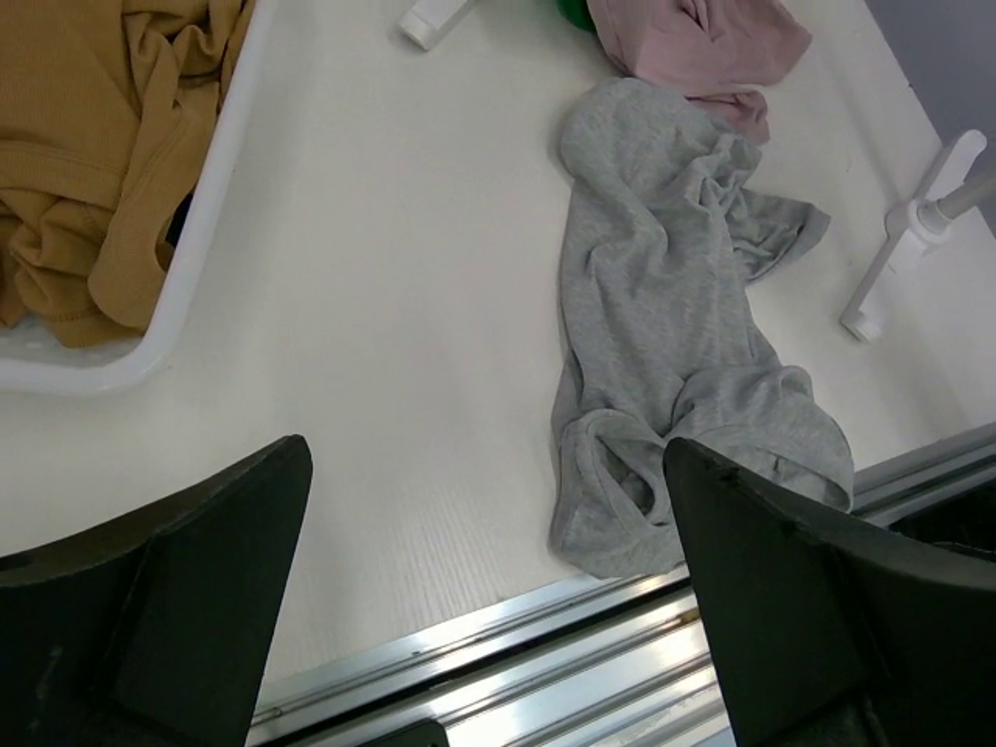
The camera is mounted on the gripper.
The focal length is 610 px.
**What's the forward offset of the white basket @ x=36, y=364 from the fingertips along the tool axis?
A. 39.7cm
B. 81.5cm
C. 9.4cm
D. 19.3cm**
C

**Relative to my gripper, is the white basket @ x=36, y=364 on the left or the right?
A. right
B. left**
B

